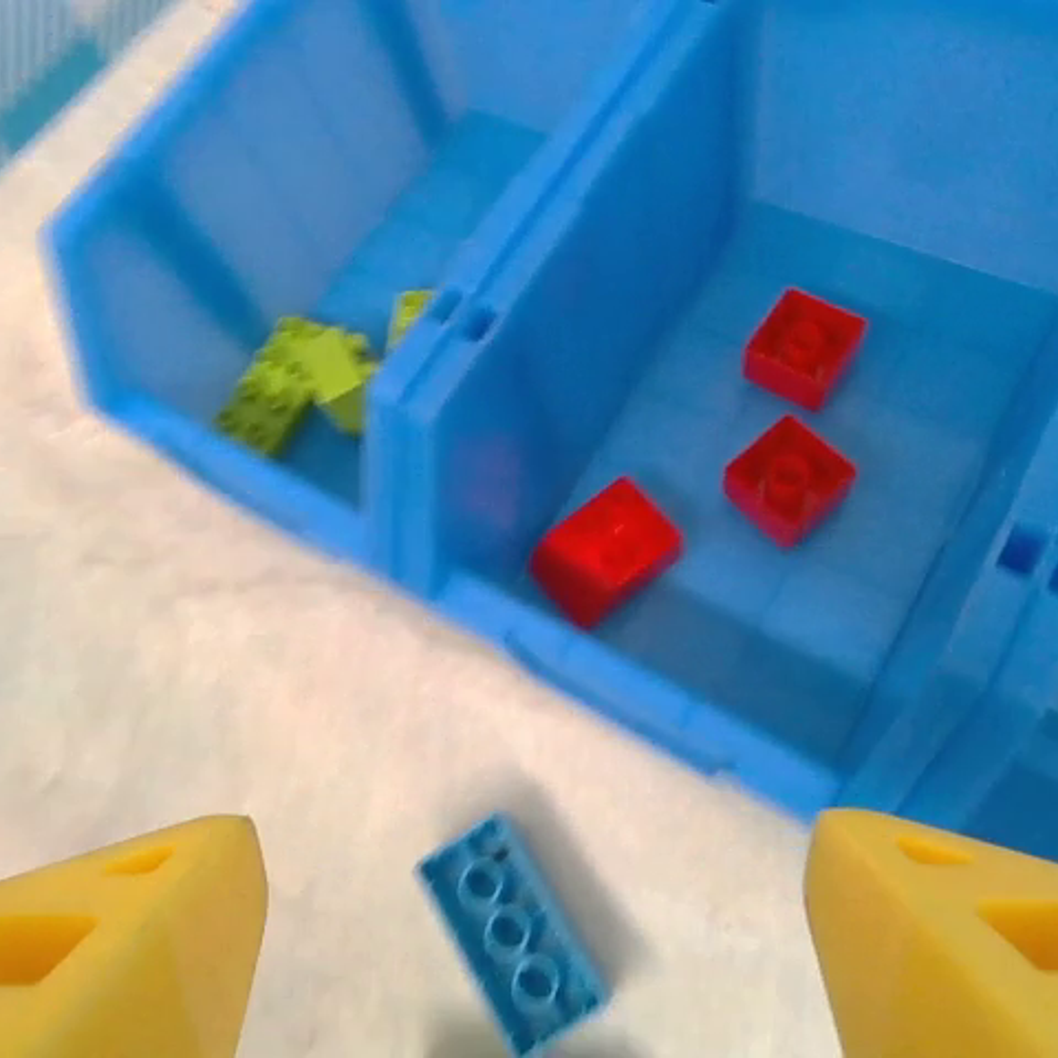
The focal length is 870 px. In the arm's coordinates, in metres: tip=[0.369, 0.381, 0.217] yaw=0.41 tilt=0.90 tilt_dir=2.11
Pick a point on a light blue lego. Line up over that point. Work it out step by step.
Light blue lego: pixel (536, 975)
Spot straight below the gripper: (633, 903)
Offset right in the image ≈ -0.028 m
Offset up in the image ≈ -0.020 m
Image right, in the arm's axes = (cos(yaw), sin(yaw)) = (cos(0.41), sin(0.41)) = (0.917, 0.399)
Image up, in the arm's axes = (-sin(yaw), cos(yaw)) = (-0.399, 0.917)
Move = offset right × image right + offset up × image up = -0.028 × (0.917, 0.399) + (-0.020) × (-0.399, 0.917) = (-0.018, -0.030) m
New position = tip + move = (0.369, 0.381) + (-0.018, -0.030) = (0.351, 0.351) m
Length of the move = √((-0.018)² + (-0.030)²) = 0.035 m
Lined up already (within 0.02 m)? 0.035 ≥ 0.02, so no
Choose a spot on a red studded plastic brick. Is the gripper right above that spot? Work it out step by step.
Red studded plastic brick: pixel (613, 545)
Spot straight below the gripper: (633, 903)
Offset right in the image ≈ 0.001 m
Offset up in the image ≈ 0.113 m
Image right, in the arm's axes = (cos(yaw), sin(yaw)) = (cos(0.41), sin(0.41)) = (0.917, 0.399)
Image up, in the arm's axes = (-sin(yaw), cos(yaw)) = (-0.399, 0.917)
Move = offset right × image right + offset up × image up = 0.001 × (0.917, 0.399) + 0.113 × (-0.399, 0.917) = (-0.044, 0.104) m
New position = tip + move = (0.369, 0.381) + (-0.044, 0.104) = (0.325, 0.485) m
Length of the move = √((-0.044)² + 0.104²) = 0.113 m
Lined up (within 0.02 m)? 0.113 ≥ 0.02, so no
